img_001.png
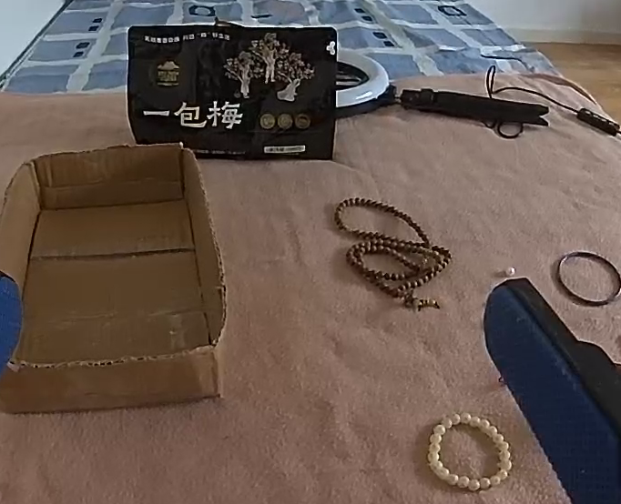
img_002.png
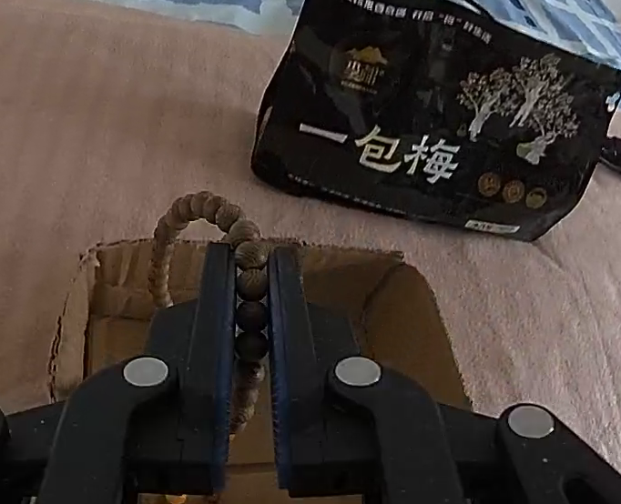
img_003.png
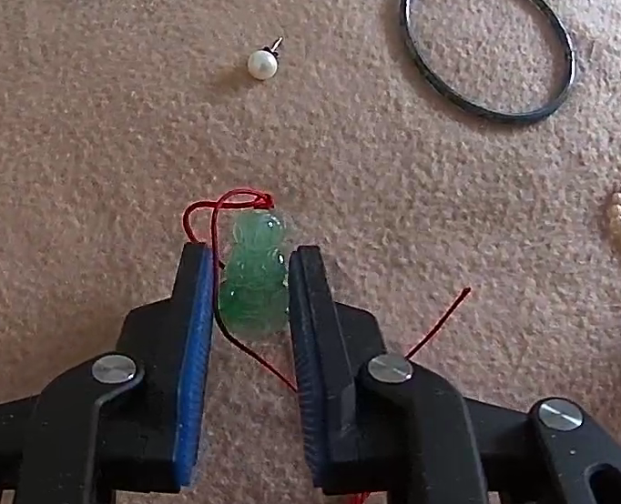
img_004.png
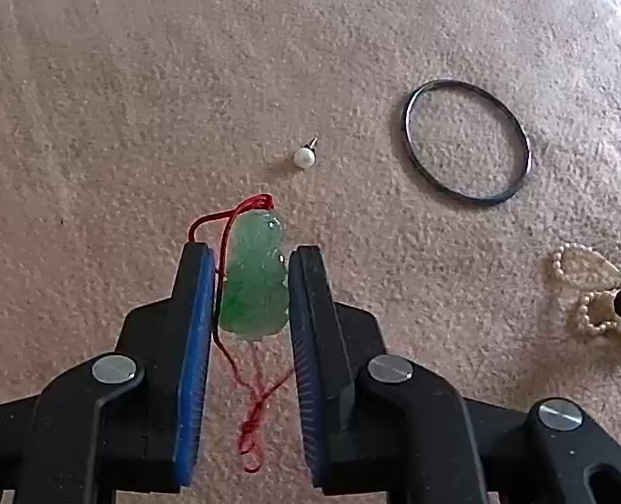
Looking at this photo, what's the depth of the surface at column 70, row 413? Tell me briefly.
About 2.9 inches.
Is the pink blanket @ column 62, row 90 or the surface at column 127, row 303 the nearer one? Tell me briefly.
The surface at column 127, row 303, I think.
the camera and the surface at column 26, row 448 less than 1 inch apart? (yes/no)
No.
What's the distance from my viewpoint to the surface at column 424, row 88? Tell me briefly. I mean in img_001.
The surface at column 424, row 88 sits about 31.2 inches away.
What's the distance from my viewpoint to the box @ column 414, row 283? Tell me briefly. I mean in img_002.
About 11.1 inches from the camera.
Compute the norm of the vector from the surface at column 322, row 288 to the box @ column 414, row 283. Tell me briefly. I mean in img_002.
1.9 inches
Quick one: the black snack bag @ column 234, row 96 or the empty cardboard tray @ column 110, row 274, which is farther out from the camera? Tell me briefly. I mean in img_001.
The black snack bag is further away.
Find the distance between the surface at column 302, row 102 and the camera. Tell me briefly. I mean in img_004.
9.8 inches.
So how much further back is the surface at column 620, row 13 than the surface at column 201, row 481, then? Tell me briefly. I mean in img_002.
Close to 64.8 inches.
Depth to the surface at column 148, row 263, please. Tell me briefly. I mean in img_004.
It's roughly 7.9 inches from the lens.
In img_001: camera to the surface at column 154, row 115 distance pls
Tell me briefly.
It's about 23.6 inches away.
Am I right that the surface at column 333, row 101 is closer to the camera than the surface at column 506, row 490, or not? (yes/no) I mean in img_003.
No.
